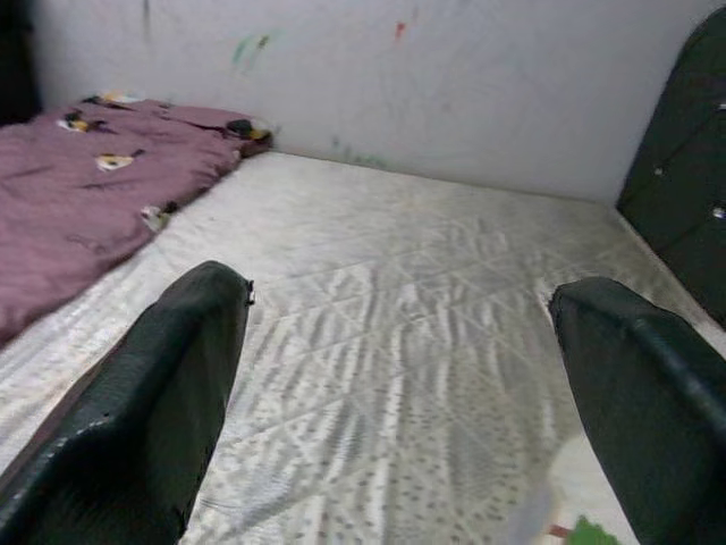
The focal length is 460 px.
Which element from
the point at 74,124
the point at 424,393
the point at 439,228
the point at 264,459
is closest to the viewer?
the point at 264,459

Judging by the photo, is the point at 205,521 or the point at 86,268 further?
the point at 86,268

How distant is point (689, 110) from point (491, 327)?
70.5 centimetres

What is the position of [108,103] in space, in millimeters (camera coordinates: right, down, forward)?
(-722, -473, 1316)

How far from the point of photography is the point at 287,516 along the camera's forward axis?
450mm

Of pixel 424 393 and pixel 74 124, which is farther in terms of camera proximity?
pixel 74 124

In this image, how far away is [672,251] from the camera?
38.40 inches

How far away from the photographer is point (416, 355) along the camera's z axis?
2.195 ft

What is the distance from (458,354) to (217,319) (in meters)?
0.637

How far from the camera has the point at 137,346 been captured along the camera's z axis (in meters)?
0.065

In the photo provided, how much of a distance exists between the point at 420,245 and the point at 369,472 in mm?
543

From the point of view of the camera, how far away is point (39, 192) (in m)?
0.928

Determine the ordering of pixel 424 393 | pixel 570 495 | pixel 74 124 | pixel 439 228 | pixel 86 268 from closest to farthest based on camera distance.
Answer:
pixel 570 495
pixel 424 393
pixel 86 268
pixel 439 228
pixel 74 124

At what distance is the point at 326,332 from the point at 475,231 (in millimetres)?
503

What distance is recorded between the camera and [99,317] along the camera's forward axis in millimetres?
666

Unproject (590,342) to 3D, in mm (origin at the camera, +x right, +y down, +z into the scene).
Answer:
(43, 14, 87)

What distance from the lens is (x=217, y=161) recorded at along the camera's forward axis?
114.5 cm

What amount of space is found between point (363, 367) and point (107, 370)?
59.0 centimetres

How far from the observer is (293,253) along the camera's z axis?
874 mm

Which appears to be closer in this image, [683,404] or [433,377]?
[683,404]

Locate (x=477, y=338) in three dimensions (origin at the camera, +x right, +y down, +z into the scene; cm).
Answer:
(18.0, 10.8, 72.0)

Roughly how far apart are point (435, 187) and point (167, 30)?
0.854 meters

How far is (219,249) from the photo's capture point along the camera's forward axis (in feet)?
2.814
